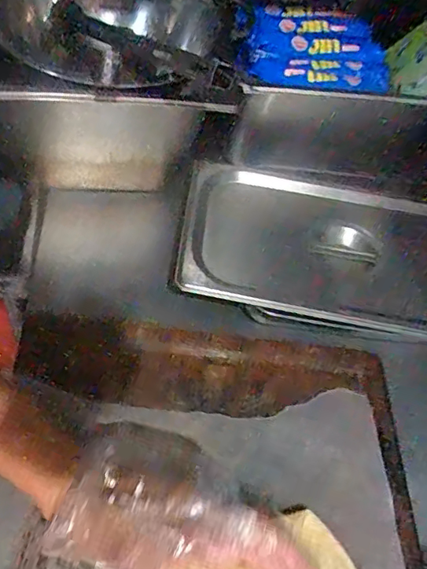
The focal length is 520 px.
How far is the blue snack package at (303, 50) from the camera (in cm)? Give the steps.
Edge pixels: (236, 41), (385, 52)
Actual size ≈ 15.9 cm
Size in the image = √((385 - 236)² + (52 - 41)²) = 149 px
Distance from the camera = focal length · actual size / size in the image = 520 · 15.9 / 149 = 55.5 cm
